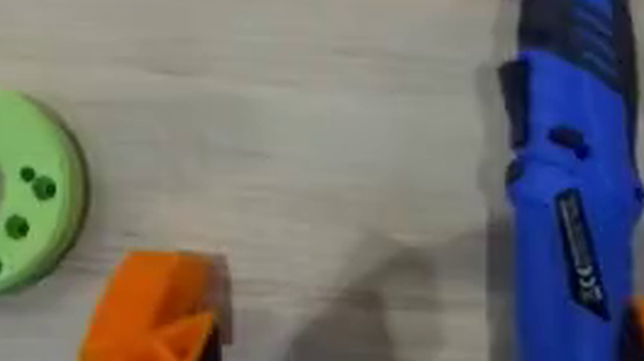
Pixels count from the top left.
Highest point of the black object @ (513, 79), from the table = 3.0 cm
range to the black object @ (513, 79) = 35.6 cm
